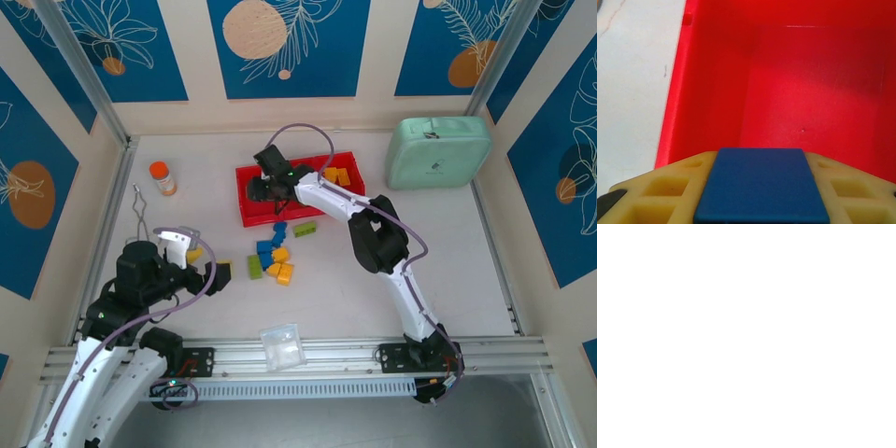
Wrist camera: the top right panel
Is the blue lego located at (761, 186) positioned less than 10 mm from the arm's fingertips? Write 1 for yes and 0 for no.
0
